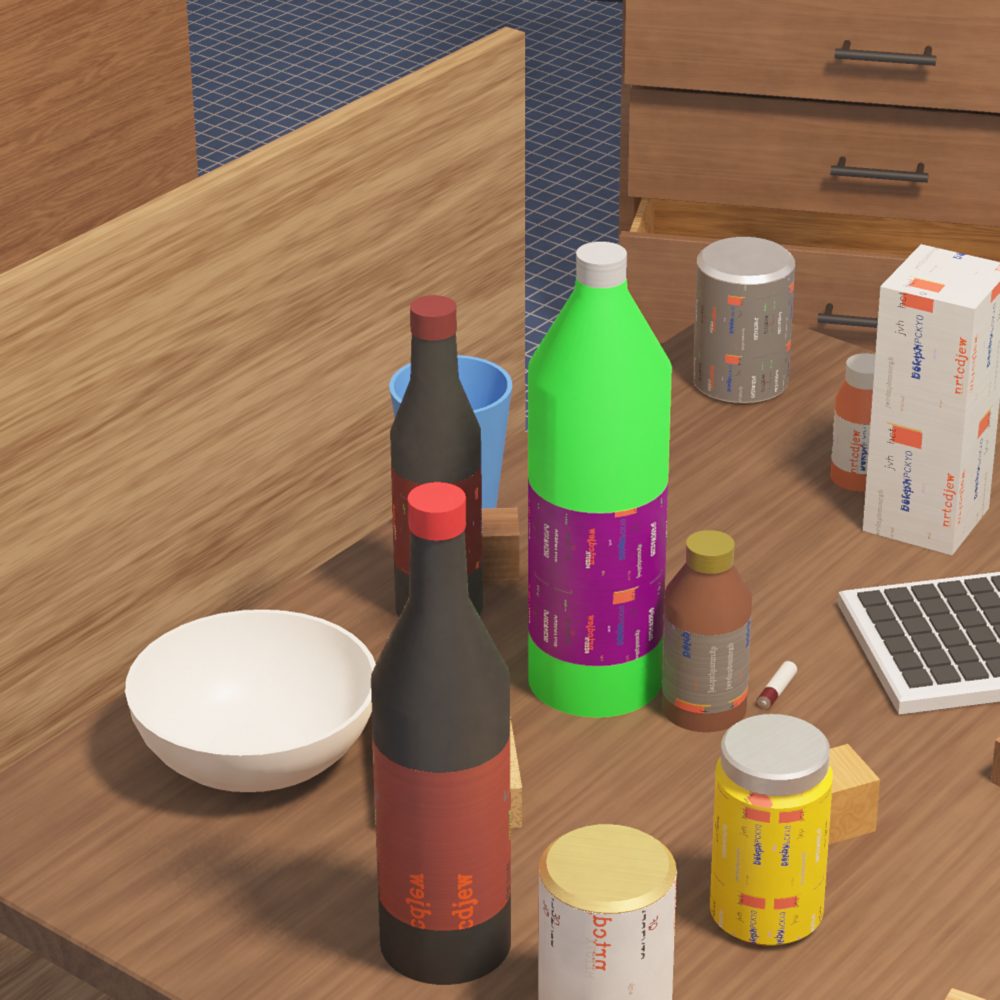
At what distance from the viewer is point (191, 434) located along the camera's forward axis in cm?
217.9

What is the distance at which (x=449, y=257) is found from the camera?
2.374 metres

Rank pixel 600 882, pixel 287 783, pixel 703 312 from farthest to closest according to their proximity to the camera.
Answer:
pixel 703 312, pixel 287 783, pixel 600 882

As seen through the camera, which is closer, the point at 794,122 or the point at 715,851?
the point at 715,851

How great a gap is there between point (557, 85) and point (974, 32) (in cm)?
138.2

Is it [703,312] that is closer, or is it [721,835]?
[721,835]

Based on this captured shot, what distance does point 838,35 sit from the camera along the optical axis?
3.034 meters

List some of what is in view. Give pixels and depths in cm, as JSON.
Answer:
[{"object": "cube", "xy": [500, 544], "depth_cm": 195.5}, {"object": "battery", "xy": [776, 685], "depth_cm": 184.5}]

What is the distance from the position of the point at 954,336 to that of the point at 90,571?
26.49 inches

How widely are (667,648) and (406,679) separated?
326 millimetres

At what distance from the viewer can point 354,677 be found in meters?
1.810

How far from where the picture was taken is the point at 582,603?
1788mm

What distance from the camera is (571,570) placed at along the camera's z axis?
1778 millimetres

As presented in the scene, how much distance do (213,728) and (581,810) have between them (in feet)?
0.808

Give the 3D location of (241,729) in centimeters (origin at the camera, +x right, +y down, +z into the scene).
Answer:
(-16.5, 14.6, 181.7)

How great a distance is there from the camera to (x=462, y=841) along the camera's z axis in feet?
5.126

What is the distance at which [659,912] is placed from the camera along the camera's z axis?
4.982 feet

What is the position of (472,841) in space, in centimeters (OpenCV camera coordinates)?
(-1.5, 18.8, 156.5)
